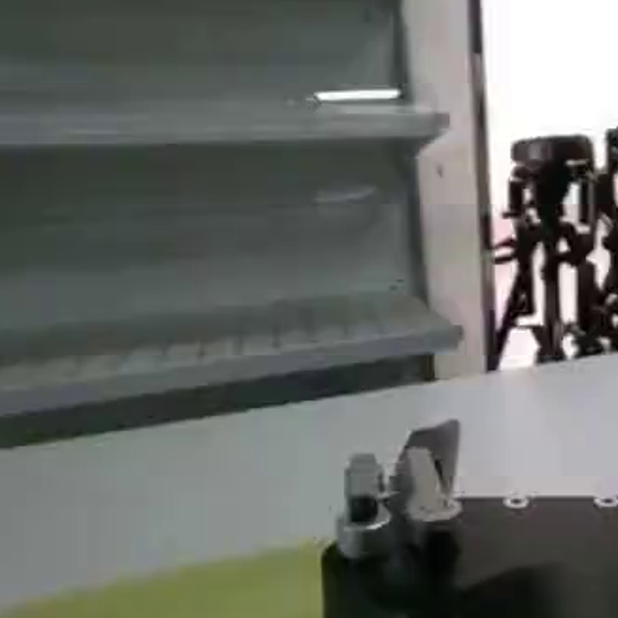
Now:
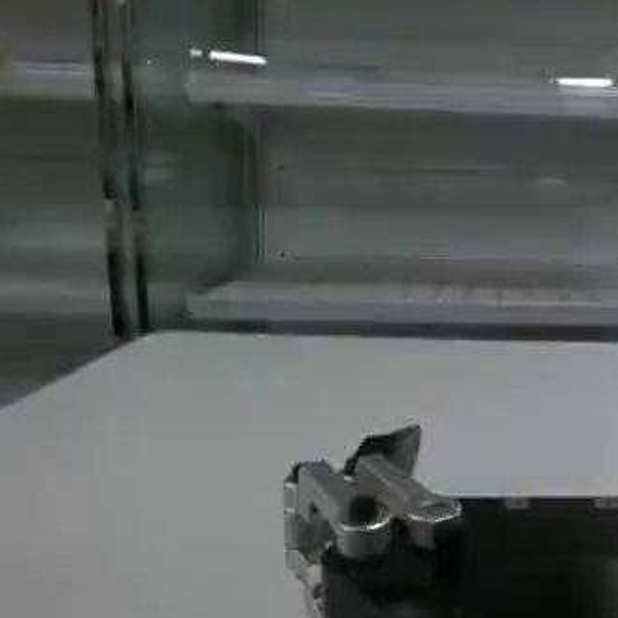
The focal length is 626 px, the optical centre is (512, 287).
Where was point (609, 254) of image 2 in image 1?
[375, 280]
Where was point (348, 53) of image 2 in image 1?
[17, 80]
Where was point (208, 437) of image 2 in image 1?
out of view
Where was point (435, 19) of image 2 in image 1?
[131, 37]
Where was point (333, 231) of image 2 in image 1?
[29, 296]
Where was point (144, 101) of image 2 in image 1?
out of view
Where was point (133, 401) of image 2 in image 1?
out of view
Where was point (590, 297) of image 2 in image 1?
[346, 333]
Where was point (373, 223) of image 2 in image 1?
[83, 280]
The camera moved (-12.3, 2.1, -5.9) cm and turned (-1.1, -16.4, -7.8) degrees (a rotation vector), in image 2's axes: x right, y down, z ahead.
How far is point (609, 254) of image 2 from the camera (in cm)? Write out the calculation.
Match in image 1: (375, 280)
Lens distortion: small
With the camera's turn undone = (375, 280) rotated by (1.1, 16.4, 7.8) degrees = (559, 262)
Shift in x = 559 − 609 = -50 px
Pixels from centre = 559 − 512 = 47 px
Depth = (focal length × move right − pixels from centre × move ahead) ÷ shift = (626 × (-12.3) − 47 × (-5.9)) ÷ (-50) = (-7699.8 − (-277.3)) ÷ (-50) = -7422.5 ÷ (-50) = 148.4 cm
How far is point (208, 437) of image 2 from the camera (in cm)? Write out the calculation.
Match in image 1: out of view, so can't triangulate
Depth ≈ 40.8 cm
